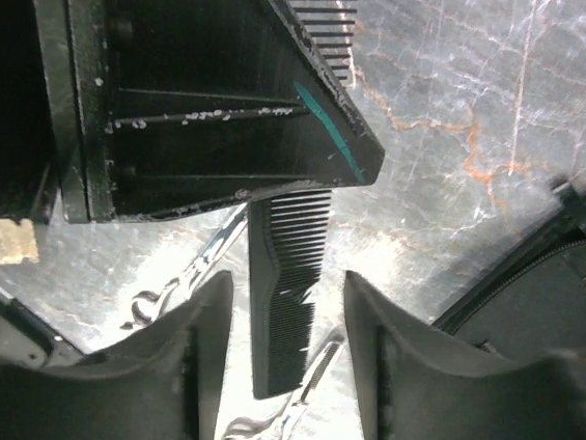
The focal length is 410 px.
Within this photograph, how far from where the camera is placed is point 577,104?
0.18 m

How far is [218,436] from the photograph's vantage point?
0.32 meters

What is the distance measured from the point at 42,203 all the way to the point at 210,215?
0.18m

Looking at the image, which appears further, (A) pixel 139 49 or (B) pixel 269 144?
(B) pixel 269 144

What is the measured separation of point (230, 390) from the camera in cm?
29.9

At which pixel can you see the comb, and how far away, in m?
[283,317], 0.161 m

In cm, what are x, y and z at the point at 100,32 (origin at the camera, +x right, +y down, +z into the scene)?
(-3.2, -3.1, 6.7)

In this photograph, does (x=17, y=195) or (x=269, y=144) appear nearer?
(x=17, y=195)

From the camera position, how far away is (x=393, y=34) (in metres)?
0.19

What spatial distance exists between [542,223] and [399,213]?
0.07 metres

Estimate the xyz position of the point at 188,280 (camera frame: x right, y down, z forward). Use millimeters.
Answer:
(-71, 41, 274)

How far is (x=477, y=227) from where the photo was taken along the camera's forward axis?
0.21 meters

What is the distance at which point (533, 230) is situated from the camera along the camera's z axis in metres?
0.21

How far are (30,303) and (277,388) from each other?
0.791 ft

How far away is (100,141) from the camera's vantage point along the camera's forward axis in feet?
0.25

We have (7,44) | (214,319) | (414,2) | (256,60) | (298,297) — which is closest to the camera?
(7,44)

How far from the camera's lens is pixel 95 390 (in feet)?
0.15

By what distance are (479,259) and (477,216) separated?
0.083 ft
